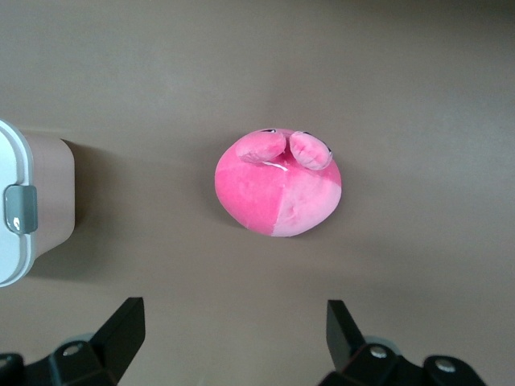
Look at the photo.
The span of the toy from edge to edge is 18.2cm.
The distance from the toy seen at (278,180) to the lid seen at (18,195) is 32.8cm.
